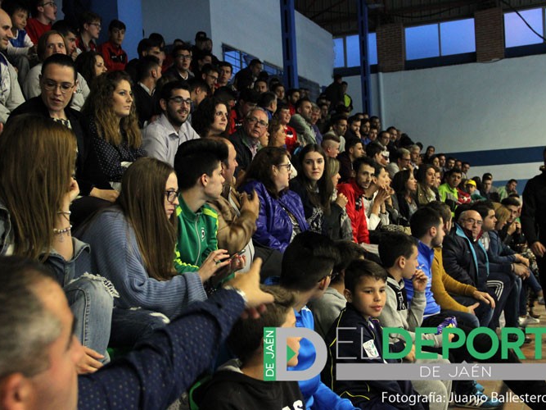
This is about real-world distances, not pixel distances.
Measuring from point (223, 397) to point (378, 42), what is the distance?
638 inches

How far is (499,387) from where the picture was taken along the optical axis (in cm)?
397

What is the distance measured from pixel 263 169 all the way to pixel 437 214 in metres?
1.52

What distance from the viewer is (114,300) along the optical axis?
212cm

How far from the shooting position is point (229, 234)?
9.57 ft

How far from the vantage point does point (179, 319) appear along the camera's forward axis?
1.10 metres

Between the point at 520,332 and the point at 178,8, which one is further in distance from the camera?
the point at 178,8

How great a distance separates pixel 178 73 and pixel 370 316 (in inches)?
175

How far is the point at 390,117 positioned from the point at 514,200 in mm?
8537

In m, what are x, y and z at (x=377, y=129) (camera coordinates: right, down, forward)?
(1.98, -1.43, 11.00)

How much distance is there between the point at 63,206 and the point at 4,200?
0.20 metres

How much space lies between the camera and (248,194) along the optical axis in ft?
12.2

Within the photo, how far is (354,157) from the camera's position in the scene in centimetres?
704

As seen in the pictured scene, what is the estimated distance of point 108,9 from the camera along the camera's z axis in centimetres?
669

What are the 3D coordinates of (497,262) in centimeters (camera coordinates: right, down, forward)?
(219, 56, 571)

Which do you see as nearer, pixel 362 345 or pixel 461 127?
pixel 362 345

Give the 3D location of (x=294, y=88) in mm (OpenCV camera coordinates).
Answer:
(334, -1829, 9149)

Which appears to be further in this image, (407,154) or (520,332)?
(407,154)

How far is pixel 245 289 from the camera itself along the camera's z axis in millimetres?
1203

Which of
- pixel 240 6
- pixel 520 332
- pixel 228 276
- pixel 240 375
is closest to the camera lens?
pixel 240 375

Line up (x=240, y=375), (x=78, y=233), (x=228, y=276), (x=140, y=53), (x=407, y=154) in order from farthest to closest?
(x=407, y=154), (x=140, y=53), (x=228, y=276), (x=78, y=233), (x=240, y=375)

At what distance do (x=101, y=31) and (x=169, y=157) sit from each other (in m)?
3.62

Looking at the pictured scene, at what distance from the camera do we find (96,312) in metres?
1.73
